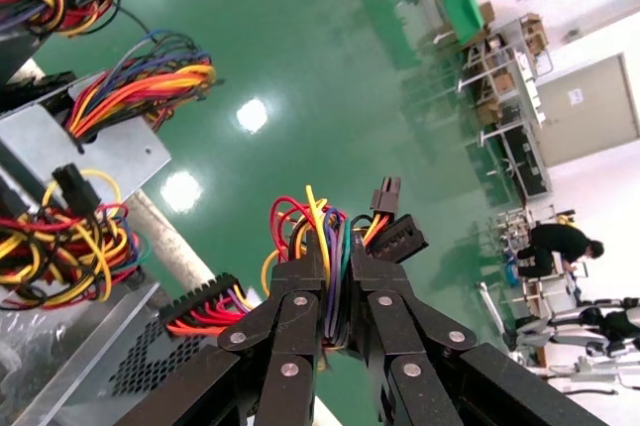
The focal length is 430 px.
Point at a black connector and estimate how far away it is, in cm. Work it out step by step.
Pixel: (78, 193)
Endpoints: (62, 166), (91, 213)
Apparent size = √((91 − 62)² + (213 − 166)²) = 55 px
Actual size ≈ 2.2 cm
Distance from the camera = focal length × actual size ÷ apparent size = 430 × 2.2 ÷ 55 = 17.2 cm
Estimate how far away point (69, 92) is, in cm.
22.7
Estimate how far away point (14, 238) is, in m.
0.164
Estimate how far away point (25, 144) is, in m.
0.197
